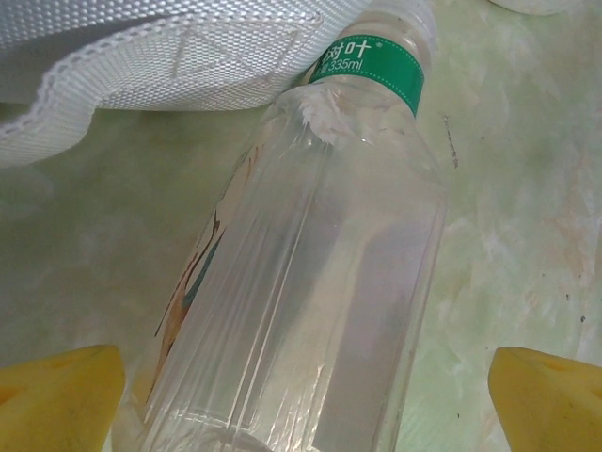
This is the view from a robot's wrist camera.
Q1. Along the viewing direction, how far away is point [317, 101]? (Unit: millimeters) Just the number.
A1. 95

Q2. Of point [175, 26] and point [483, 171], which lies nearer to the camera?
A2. point [175, 26]

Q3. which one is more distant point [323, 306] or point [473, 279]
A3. point [473, 279]

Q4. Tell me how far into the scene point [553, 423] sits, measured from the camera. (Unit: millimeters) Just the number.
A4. 71

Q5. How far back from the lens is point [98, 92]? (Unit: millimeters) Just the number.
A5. 70

